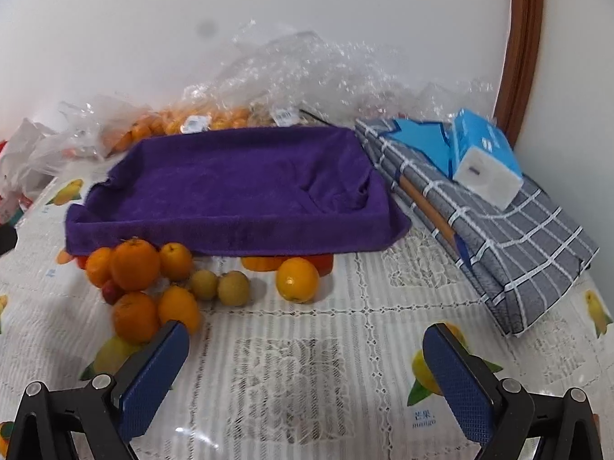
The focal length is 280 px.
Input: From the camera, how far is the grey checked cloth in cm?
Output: about 22.3 cm
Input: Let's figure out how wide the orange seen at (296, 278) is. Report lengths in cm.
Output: about 3.2 cm
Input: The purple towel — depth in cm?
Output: about 31.5 cm
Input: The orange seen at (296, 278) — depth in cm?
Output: about 20.5 cm
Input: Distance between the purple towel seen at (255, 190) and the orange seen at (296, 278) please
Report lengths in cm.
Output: about 15.0 cm
